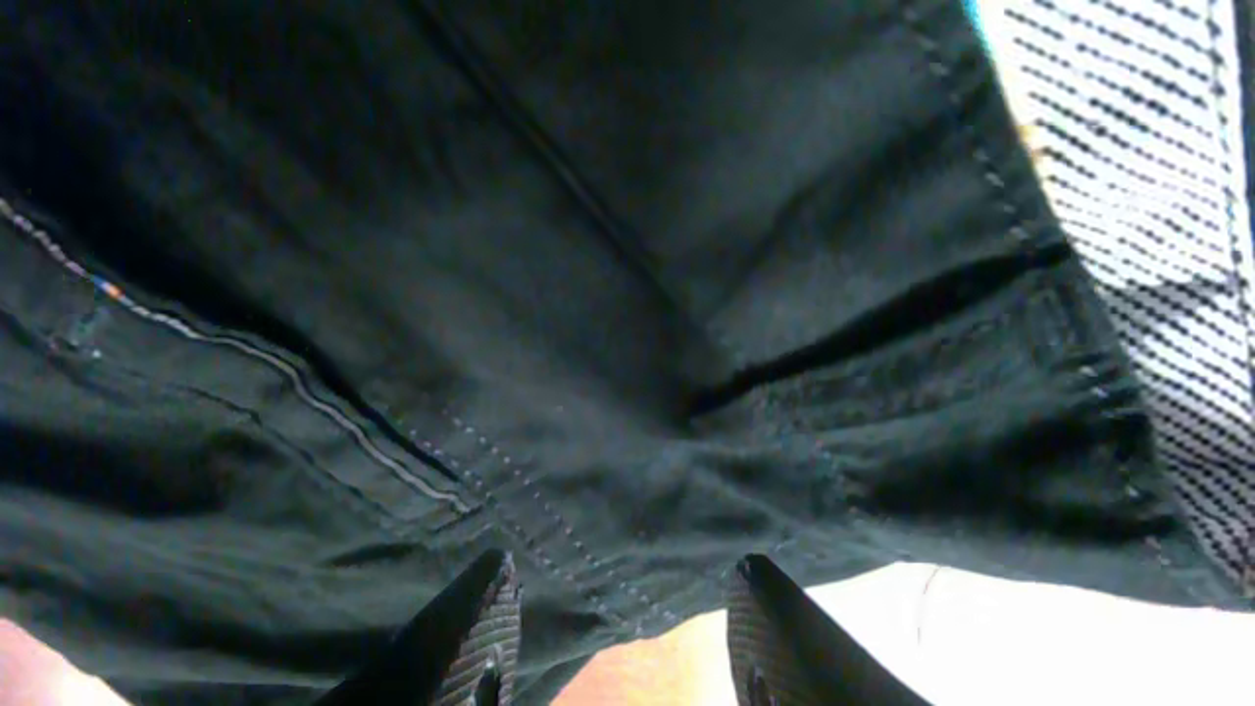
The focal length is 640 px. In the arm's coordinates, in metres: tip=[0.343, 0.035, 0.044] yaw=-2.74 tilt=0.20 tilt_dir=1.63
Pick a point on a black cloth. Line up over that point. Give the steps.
Black cloth: at (585, 285)
Spot straight below the gripper: (640, 367)
Gap right in the picture ≈ -0.011 m
Gap up in the picture ≈ 0.019 m
Picture right, in the arm's axes = (cos(yaw), sin(yaw)) = (cos(-2.74), sin(-2.74)) = (-0.920, -0.391)
Picture up, in the arm's axes = (-sin(yaw), cos(yaw)) = (0.391, -0.920)
Move = gap right * picture right + gap up * picture up = -0.011 * (-0.920, -0.391) + 0.019 * (0.391, -0.920) = (0.018, -0.013) m
Goal = tip + move = (0.343, 0.035) + (0.018, -0.013) = (0.361, 0.022) m
Distance to move = sqrt(0.018^2 + (-0.013)^2) = 0.022 m
Lined up already (within 0.02 m)? 0.022 >= 0.02, so no
